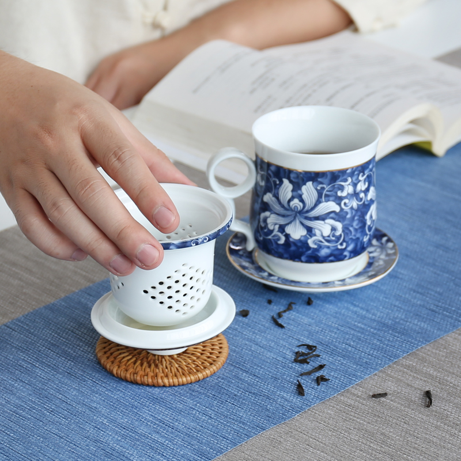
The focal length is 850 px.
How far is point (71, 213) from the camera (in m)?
0.497
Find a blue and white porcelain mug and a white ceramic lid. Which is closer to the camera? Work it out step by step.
Blue and white porcelain mug: pixel (309, 192), depth ≈ 57.5 cm
White ceramic lid: pixel (163, 335), depth ≈ 51.0 cm
Compare the depths: 51.0 < 57.5
Closer to the camera: white ceramic lid
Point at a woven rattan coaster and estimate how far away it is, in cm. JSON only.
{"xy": [163, 365], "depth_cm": 52.4}
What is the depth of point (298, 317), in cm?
57.6
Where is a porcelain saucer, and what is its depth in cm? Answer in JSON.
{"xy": [362, 278], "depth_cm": 59.7}
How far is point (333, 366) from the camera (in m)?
0.533
